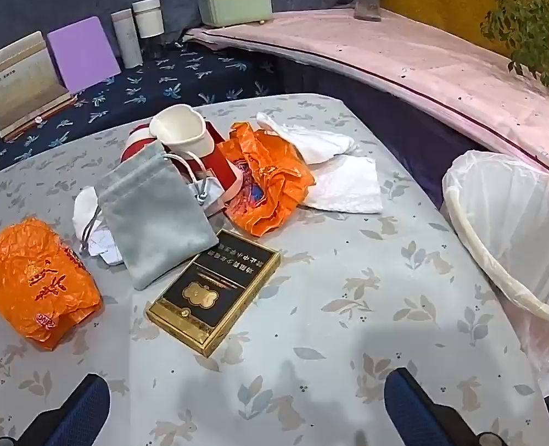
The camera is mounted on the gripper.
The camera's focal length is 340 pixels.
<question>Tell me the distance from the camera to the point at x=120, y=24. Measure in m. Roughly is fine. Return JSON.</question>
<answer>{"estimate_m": 0.78}</answer>
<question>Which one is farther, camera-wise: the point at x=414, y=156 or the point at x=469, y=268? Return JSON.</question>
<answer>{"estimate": "point at x=414, y=156"}</answer>
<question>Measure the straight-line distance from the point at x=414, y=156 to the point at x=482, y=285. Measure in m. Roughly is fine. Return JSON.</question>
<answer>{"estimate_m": 0.51}</answer>
